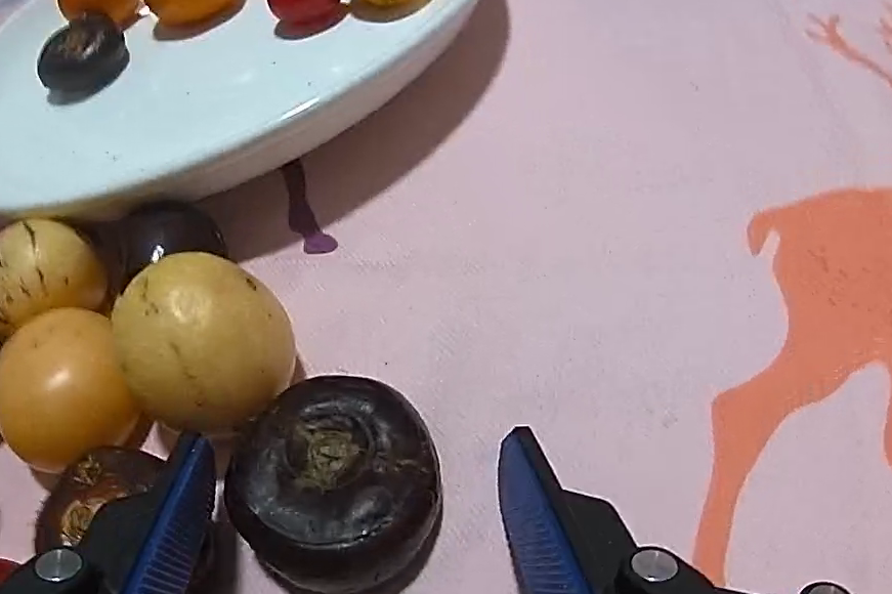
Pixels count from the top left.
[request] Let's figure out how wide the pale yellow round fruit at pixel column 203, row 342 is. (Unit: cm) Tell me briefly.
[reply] 3.6 centimetres or so.
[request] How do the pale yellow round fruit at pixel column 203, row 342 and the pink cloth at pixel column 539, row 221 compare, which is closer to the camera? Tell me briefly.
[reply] Going with the pale yellow round fruit.
